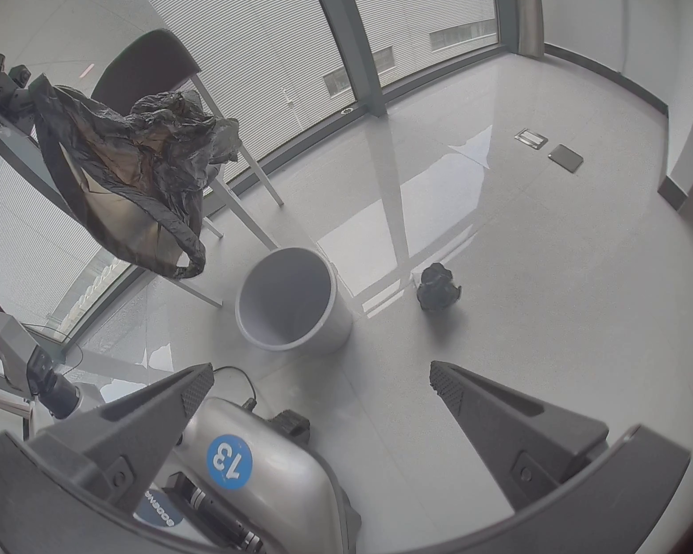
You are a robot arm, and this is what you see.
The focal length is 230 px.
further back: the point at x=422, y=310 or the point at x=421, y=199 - the point at x=421, y=199
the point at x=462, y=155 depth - 30.9 inches
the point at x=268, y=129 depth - 38.2 inches
